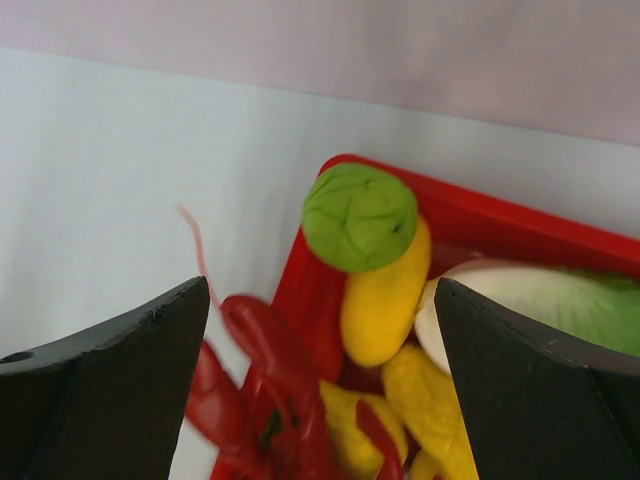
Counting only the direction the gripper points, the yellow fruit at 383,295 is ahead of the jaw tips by 6 centimetres.
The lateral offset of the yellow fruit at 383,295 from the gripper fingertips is 4 centimetres right.
